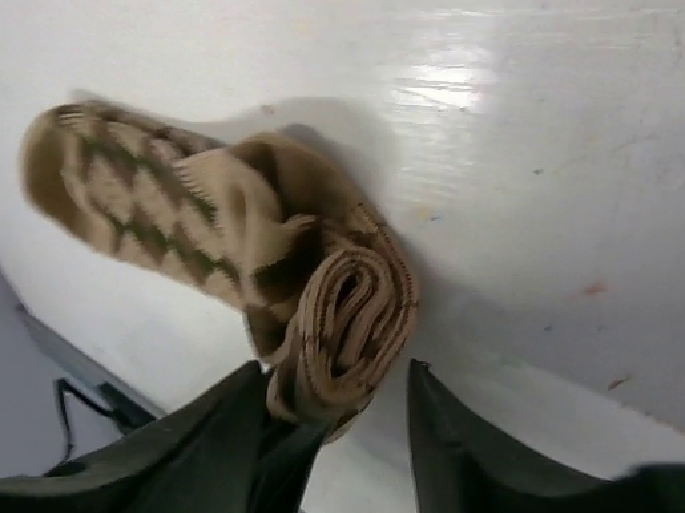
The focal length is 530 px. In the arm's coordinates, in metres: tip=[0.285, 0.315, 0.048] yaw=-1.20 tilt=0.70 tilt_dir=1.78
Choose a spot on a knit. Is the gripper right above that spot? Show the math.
Knit: pixel (254, 221)
Going straight down, the gripper lands at: (333, 375)
Error right in the image ~ -0.038 m
Error up in the image ~ 0.031 m
Image right, in the arm's axes = (cos(yaw), sin(yaw)) = (cos(-1.20), sin(-1.20)) = (0.362, -0.932)
Image up, in the arm's axes = (-sin(yaw), cos(yaw)) = (0.932, 0.362)
Move = error right * image right + error up * image up = -0.038 * (0.362, -0.932) + 0.031 * (0.932, 0.362) = (0.015, 0.047) m
New position = tip + move = (0.285, 0.315) + (0.015, 0.047) = (0.300, 0.362) m
Distance to move = sqrt(0.015**2 + 0.047**2) = 0.049 m
Lined up (within 0.02 m)? 0.049 >= 0.02, so no
